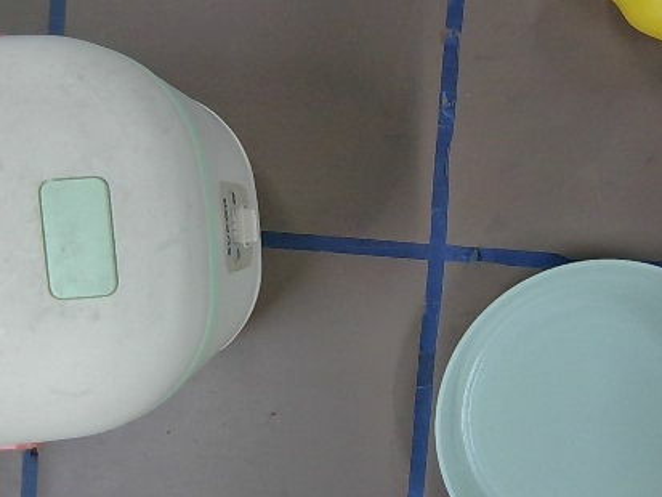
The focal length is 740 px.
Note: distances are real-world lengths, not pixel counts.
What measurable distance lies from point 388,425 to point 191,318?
20.8 cm

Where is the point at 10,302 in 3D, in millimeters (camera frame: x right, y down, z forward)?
(-121, 20, 292)

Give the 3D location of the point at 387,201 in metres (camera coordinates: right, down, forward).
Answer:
(0.035, -0.030, 0.461)

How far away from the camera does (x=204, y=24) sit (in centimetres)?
46.8

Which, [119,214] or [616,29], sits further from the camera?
[616,29]

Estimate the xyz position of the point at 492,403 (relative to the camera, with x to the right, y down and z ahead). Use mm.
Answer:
(100, 96, 450)

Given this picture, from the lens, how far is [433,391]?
1.527 ft

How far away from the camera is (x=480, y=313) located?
18.08 inches

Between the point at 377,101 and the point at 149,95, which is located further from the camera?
the point at 377,101

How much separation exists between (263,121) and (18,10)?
16.8 cm

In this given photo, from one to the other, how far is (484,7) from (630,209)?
0.503ft

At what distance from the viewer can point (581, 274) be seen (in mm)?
431

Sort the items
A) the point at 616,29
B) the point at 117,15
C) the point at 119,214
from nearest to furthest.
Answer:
the point at 119,214 → the point at 616,29 → the point at 117,15

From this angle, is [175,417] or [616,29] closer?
[616,29]

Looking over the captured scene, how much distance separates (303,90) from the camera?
0.463m

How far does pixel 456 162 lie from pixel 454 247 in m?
0.053

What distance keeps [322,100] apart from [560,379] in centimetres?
22.7

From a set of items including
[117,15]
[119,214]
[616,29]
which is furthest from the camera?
[117,15]

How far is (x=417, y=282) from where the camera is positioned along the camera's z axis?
1.517 feet

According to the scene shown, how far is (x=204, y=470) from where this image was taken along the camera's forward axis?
48.4cm

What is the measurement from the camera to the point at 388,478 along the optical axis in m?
0.472

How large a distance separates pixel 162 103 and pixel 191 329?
9.1 cm

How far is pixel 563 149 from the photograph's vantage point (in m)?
0.447
